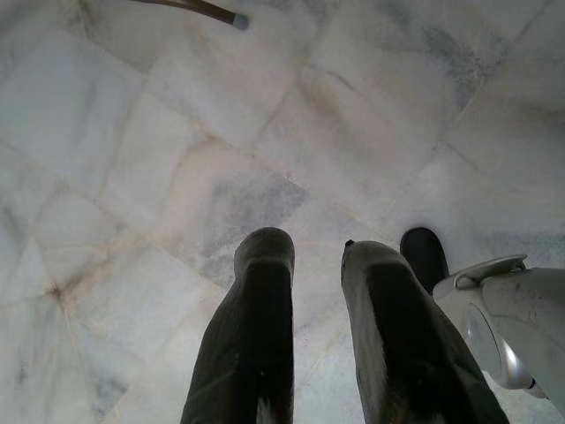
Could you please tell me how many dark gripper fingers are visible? Two
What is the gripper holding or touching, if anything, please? Nothing
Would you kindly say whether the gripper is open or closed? Open
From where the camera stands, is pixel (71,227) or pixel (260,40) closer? pixel (260,40)
